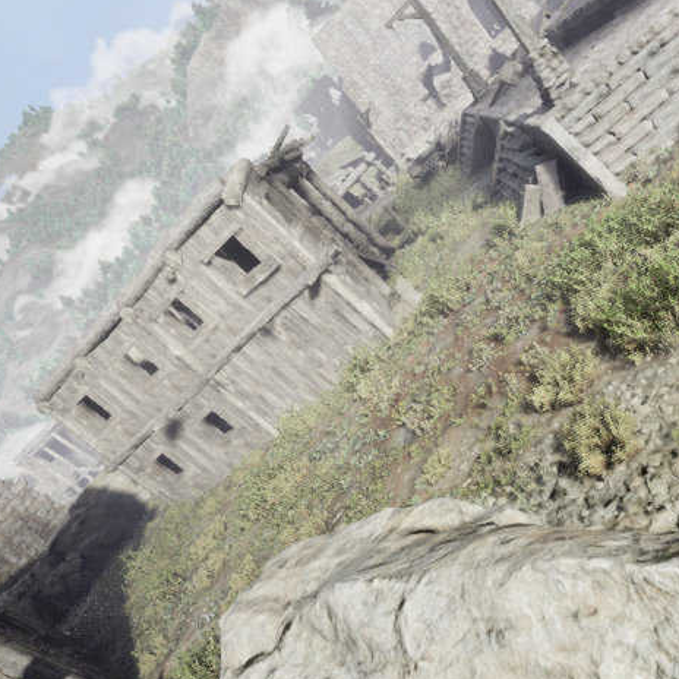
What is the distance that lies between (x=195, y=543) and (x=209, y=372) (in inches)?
179

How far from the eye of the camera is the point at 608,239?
7176mm

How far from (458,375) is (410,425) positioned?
128 centimetres

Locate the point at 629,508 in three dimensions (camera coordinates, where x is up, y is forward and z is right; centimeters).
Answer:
(-165, 435, 284)

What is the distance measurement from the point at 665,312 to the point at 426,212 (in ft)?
44.1

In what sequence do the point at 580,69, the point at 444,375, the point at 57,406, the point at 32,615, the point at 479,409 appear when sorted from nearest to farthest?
the point at 479,409, the point at 444,375, the point at 580,69, the point at 57,406, the point at 32,615

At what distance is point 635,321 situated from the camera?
5.49m

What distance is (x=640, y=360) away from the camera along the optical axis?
17.7 ft

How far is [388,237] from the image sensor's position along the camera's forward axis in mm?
20652

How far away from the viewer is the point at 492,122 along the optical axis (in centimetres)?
1477

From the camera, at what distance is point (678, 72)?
851 centimetres

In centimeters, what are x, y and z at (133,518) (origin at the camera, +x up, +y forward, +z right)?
(-705, 1930, -800)

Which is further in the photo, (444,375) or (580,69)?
(580,69)

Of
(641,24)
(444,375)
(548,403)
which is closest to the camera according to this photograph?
(548,403)

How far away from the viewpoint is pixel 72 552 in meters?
18.7

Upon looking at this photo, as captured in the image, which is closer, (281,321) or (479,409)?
(479,409)

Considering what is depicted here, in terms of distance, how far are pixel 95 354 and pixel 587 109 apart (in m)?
13.6

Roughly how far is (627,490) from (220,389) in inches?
428

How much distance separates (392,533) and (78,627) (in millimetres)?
15580

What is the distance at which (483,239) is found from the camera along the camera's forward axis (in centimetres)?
1227

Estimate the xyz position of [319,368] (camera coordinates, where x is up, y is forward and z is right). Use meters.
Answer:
(-0.77, 12.81, -0.49)

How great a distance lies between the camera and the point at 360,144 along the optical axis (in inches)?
1720

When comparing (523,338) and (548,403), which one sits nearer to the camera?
(548,403)
